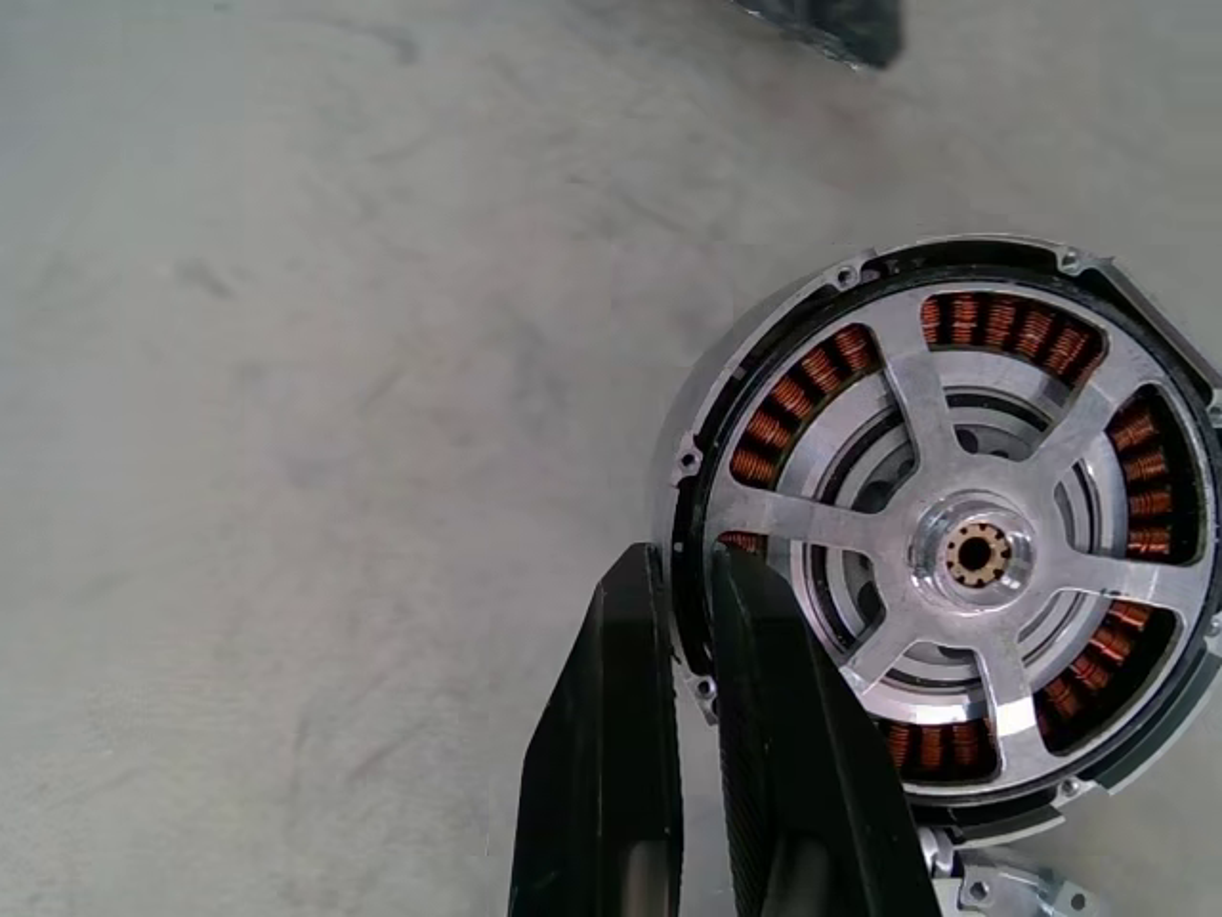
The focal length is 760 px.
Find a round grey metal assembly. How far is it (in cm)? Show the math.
Pixel: (957, 434)
Opposite edges: (931, 822), (940, 239)
Apparent size = √((940 - 931)² + (822 - 239)²) = 583 px
Real size ≈ 7.8 cm
Distance from the camera = focal length × real size / apparent size = 760 × 7.8 / 583 = 10.2 cm
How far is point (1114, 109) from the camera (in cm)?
18.2
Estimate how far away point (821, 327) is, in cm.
9.8
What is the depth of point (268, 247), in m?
0.154
